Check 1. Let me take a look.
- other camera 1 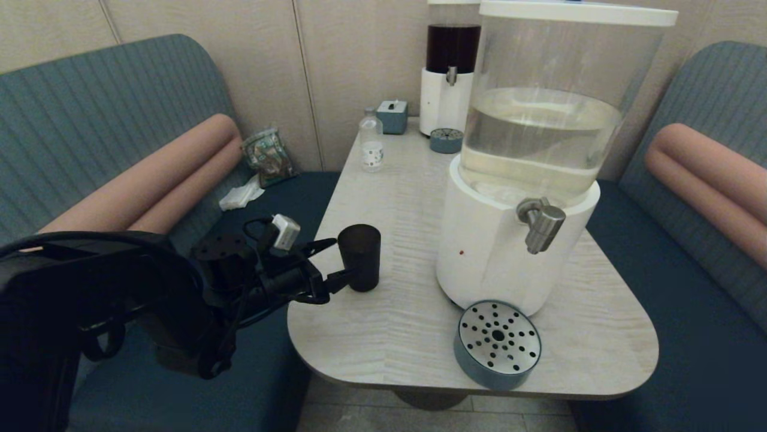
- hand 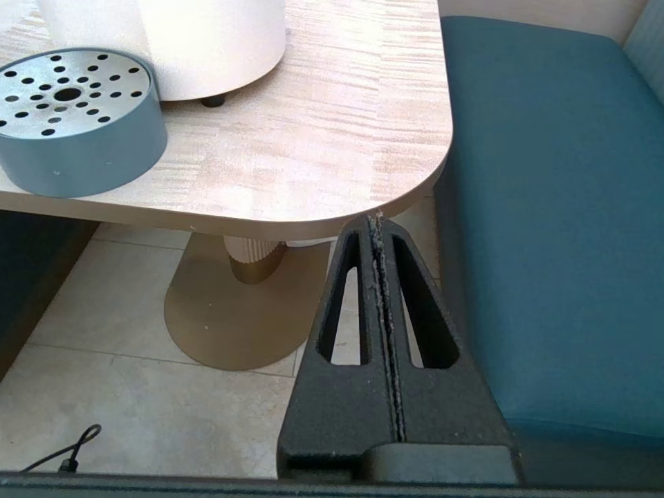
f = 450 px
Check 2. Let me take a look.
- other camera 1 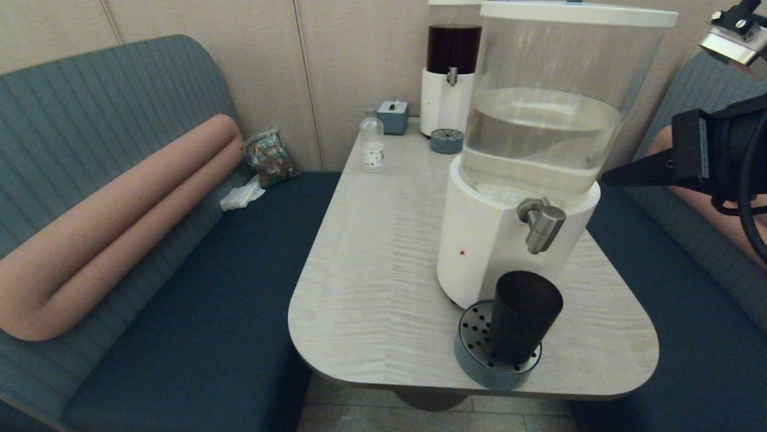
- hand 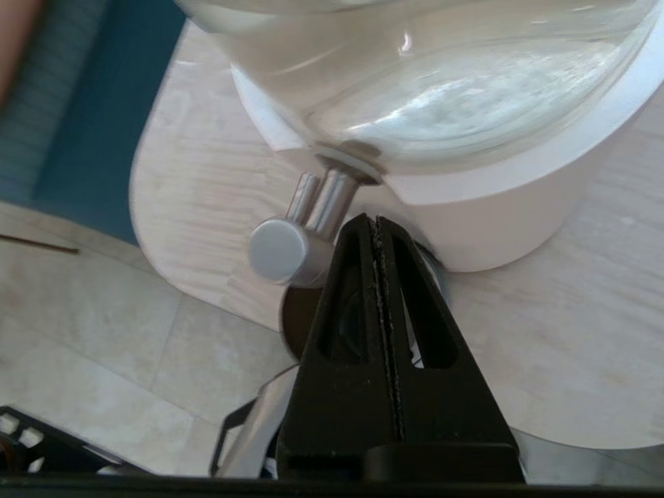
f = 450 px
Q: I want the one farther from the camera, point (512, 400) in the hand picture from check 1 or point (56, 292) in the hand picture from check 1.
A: The more distant is point (56, 292) in the hand picture from check 1.
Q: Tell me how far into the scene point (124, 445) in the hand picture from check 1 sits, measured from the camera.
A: The camera is 88.1 cm from point (124, 445) in the hand picture from check 1.
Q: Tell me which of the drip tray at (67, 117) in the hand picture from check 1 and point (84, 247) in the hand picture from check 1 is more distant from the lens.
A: Point (84, 247) in the hand picture from check 1, I'd say.
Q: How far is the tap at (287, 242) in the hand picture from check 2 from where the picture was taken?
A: 16.8 cm.
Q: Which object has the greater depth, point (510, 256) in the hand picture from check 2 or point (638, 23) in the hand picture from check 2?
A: Point (510, 256) in the hand picture from check 2, by depth.
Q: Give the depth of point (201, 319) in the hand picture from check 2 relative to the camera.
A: I'd say 137.3 cm.
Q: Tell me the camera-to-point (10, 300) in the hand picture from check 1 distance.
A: Point (10, 300) in the hand picture from check 1 sits about 92.6 cm away.
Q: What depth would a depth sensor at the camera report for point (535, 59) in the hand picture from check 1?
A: It's about 120.2 cm away.
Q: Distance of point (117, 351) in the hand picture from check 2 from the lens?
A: Depth: 146.2 cm.
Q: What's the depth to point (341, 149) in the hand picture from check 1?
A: It's roughly 36.9 cm from the lens.
